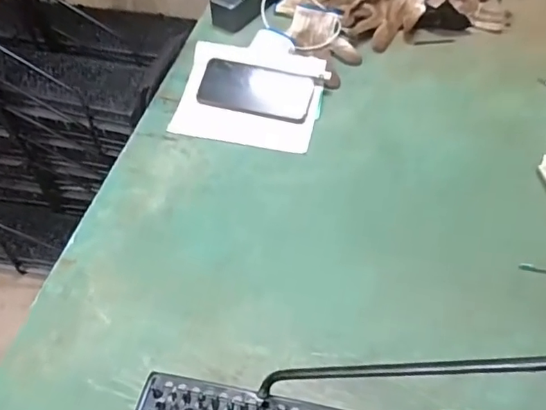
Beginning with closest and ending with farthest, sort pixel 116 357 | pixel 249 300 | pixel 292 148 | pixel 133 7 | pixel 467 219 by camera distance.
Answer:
pixel 116 357 → pixel 249 300 → pixel 467 219 → pixel 292 148 → pixel 133 7

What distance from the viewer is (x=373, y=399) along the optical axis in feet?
1.612

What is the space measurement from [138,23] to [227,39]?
43.3 cm

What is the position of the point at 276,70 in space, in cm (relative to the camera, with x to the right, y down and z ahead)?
(0.5, -20.3, 78.4)

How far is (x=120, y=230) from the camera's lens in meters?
0.601

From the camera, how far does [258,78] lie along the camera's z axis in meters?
0.778

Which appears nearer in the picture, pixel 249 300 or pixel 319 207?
pixel 249 300

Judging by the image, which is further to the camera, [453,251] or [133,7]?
[133,7]

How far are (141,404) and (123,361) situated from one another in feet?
0.340

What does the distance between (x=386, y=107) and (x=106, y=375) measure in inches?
20.25

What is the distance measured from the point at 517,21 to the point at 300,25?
1.277 ft

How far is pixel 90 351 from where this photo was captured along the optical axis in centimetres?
51.7

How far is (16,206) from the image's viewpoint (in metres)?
1.307

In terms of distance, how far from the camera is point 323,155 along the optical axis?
70.0cm

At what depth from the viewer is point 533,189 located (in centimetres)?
65.8

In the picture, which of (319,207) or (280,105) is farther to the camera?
(280,105)

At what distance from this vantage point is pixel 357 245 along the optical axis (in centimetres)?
62.5

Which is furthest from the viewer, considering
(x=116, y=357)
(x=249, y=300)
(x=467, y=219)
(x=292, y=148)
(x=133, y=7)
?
(x=133, y=7)

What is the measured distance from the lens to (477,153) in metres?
0.704

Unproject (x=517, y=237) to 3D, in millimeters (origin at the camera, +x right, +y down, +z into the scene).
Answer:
(293, 39, 623)

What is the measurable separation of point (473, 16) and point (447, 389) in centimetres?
67.9

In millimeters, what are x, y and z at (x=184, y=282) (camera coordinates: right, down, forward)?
(-97, 85, 569)

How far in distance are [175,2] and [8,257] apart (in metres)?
0.753
